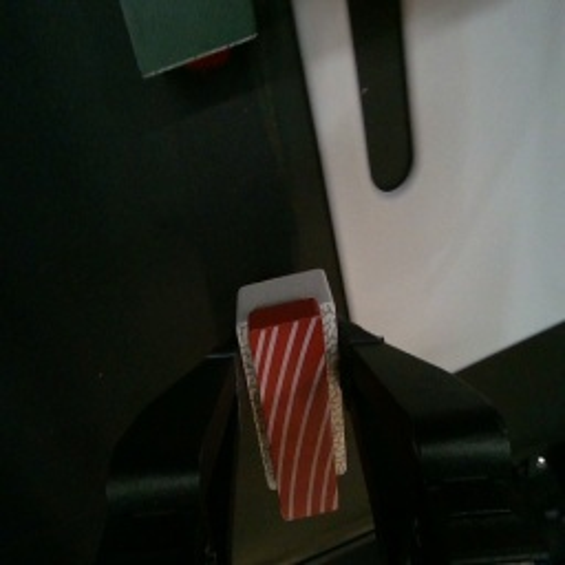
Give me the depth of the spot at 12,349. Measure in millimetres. Somewhere near 191 mm.
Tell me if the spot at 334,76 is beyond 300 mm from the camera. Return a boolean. False
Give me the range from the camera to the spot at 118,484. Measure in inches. Its depth is about 2.7 in.
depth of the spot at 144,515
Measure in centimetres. The depth is 6.9 cm.
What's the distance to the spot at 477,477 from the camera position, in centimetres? 7.2 cm.
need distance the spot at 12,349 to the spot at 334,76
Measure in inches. Best guess: 8.0 in.
